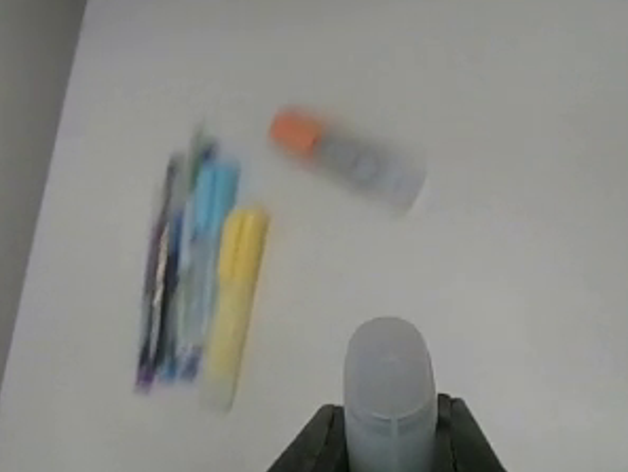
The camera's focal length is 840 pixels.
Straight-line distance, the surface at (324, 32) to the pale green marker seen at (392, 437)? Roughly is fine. roughly 16 inches
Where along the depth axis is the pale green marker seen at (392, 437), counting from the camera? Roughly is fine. roughly 5 inches
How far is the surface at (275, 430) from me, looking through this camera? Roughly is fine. roughly 18 inches
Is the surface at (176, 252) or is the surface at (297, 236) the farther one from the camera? the surface at (176, 252)
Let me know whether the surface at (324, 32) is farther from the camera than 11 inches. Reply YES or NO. YES
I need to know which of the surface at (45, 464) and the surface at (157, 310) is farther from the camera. the surface at (45, 464)
